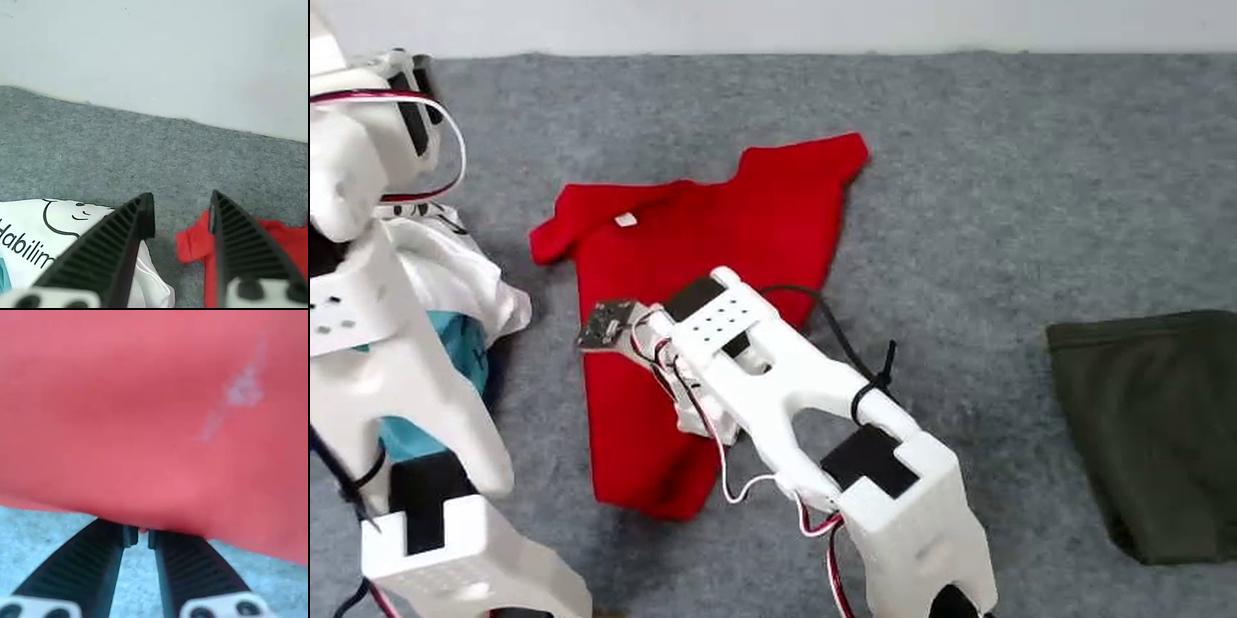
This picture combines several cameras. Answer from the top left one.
Could you tell me how far apart the point at (269, 34) and the white shirt at (24, 221) really are, in centimeters? Tell me briefly.
About 34.6 centimeters apart.
How far from the point at (171, 118) is the point at (244, 276), in centimeters? Tell me briefly.
I get 43.1 centimeters.
distance the point at (260, 196) and the point at (105, 17)
I need it in centimeters. Tell me briefly.
Around 32.5 centimeters.
Please compare the white shirt at (24, 221) and the point at (244, 276) and say which is nearer to the camera. Tell me briefly.
The point at (244, 276) is nearer the lens.
Distance of the point at (235, 209) from the lens, in centimeters? Tell me briefly.
It's roughly 11.5 centimeters from the lens.
How far is the point at (165, 276) located from the point at (235, 209), in centimeters? Tell me briefly.
They're about 27.3 centimeters apart.
Seen from the camera, which is farther off, the point at (260, 196) or the point at (171, 118)? Tell me briefly.
The point at (171, 118), by depth.
